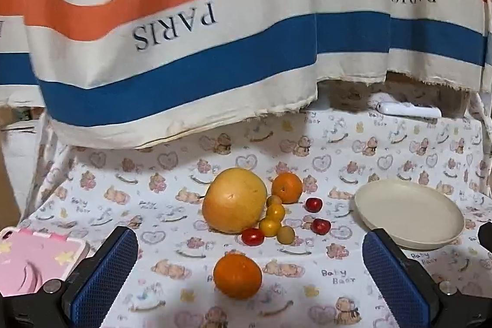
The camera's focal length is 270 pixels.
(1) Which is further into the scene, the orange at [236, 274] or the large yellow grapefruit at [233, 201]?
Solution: The large yellow grapefruit
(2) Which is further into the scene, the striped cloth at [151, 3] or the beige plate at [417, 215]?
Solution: The beige plate
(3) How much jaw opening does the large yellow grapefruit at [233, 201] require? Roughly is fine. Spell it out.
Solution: Seven centimetres
